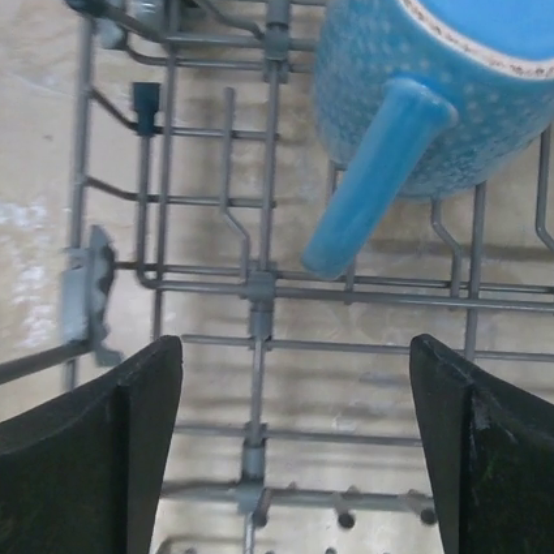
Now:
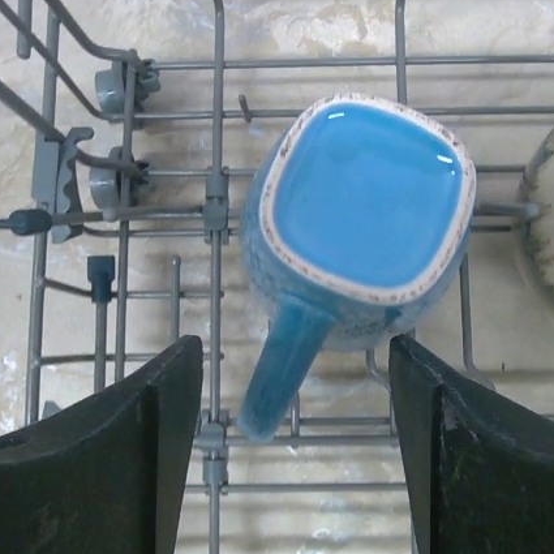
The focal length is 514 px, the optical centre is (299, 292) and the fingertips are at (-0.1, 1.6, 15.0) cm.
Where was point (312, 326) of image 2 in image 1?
[423, 120]
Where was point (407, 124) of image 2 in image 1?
out of view
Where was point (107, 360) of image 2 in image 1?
[150, 201]
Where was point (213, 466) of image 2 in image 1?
[259, 317]
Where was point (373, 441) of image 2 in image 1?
[424, 310]
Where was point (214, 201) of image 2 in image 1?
[275, 28]
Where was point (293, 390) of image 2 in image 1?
[378, 216]
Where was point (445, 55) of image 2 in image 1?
out of view
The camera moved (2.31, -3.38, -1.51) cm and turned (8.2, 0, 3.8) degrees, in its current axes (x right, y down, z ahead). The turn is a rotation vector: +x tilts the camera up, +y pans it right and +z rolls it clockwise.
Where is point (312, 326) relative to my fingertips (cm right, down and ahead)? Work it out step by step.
Match in image 1: (423, 120)
Lens distortion: small
Without the rotation = (423, 120) rotated by (-8.2, 0, -3.8) degrees = (410, 191)
Parallax in y = 191 - 326 = -135 px
Pixels from centre = 191 - 292 = -101 px
Depth = (focal length * move down - pixels from centre * move ahead) / parallax = (514 * (-3.38) - (-101) * (-1.51)) / (-135) = (-1737.32 - 152.51) / (-135) = -1889.83 / (-135) = 14.0 cm
Right of the camera = (x - centre x) * depth / focal length = (312 - 299) * 14.0 / 514 = 0.4 cm
Down from the camera = (y - centre y) * depth / focal length = (326 - 292) * 14.0 / 514 = 0.9 cm
Offset = (right, down, depth) - fingertips = (0.4, 0.9, 14.0) - (-0.1, 1.6, 15.0) = (0.5, -0.7, -1.0) cm
Would the fingertips close on that exact spot? maybe
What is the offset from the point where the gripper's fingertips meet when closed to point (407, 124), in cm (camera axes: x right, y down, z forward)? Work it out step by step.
Match in image 1: out of view, so can't triangulate
Depth by eye ≈ 13.0 cm
Right of the camera = (x - centre x) * depth / focal length = (407 - 299) * 13.0 / 514 = 2.7 cm
Down from the camera = (y - centre y) * depth / focal length = (124 - 292) * 13.0 / 514 = -4.2 cm
Offset = (right, down, depth) - fingertips = (2.7, -4.2, 13.0) - (-0.1, 1.6, 15.0) = (2.8, -5.8, -2.0) cm
Would the fingertips close on that exact spot? no
